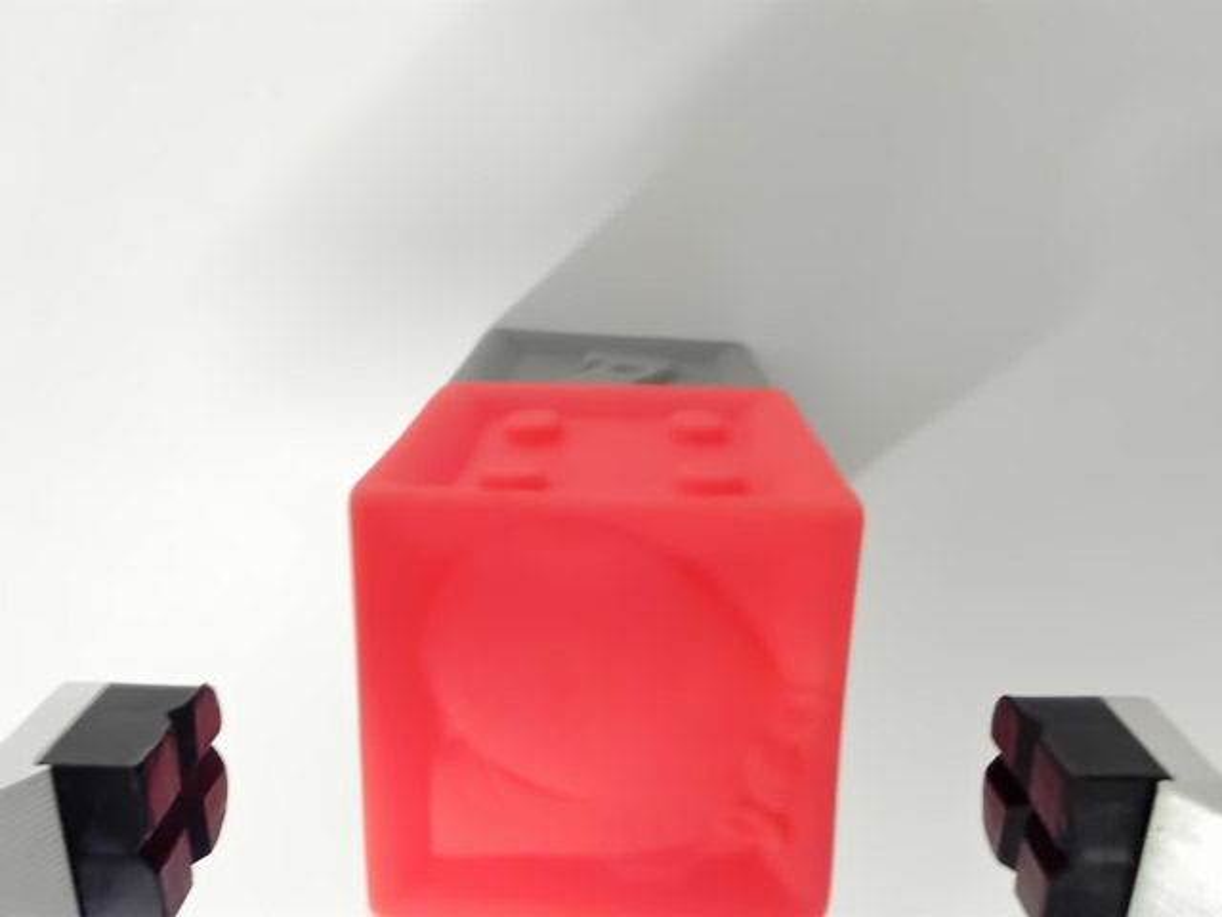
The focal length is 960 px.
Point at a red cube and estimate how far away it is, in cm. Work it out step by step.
Pixel: (608, 572)
Endpoints: (359, 649), (846, 649)
Span in the image = 846 - 359 = 487 px
Actual span ≈ 5.3 cm
Depth = focal length · actual span / span in the image = 960 · 5.3 / 487 = 10.4 cm
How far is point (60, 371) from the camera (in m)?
0.204
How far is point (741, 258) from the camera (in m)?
0.198
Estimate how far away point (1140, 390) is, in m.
0.206
